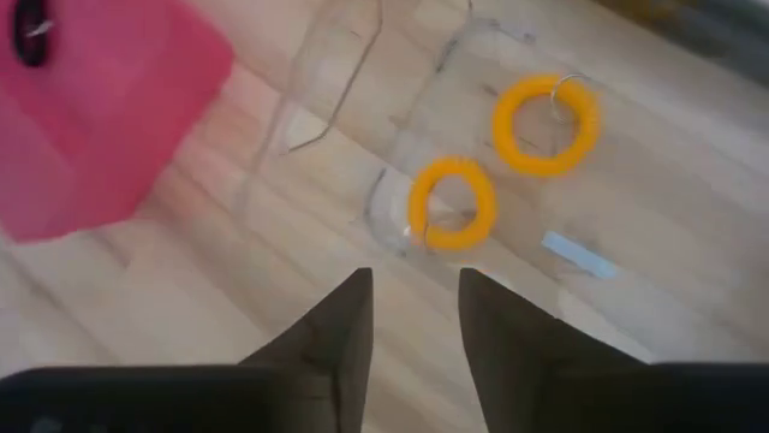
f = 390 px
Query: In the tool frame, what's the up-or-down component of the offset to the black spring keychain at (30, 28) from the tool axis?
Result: Up 9.0 cm.
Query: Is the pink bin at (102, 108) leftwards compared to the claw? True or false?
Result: True.
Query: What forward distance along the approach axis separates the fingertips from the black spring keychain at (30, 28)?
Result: ~24.4 cm.
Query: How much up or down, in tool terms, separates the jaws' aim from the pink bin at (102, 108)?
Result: Up 3.1 cm.
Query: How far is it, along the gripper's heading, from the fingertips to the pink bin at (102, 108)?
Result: ~21.4 cm.
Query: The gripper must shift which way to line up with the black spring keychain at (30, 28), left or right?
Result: Left.
